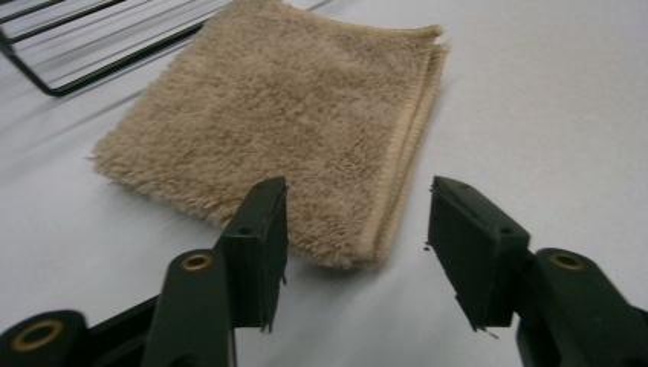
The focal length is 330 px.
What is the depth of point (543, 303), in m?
0.061
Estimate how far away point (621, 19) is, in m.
0.222
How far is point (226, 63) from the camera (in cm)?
15.9
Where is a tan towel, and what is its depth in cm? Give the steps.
Location: (291, 97)
Edge pixels: (158, 81), (413, 155)
Size in the image = √((413 - 158)² + (155 - 81)²) = 266 px
True size ≈ 11.9 cm
Distance = focal length · true size / size in the image = 330 · 11.9 / 266 = 14.8 cm
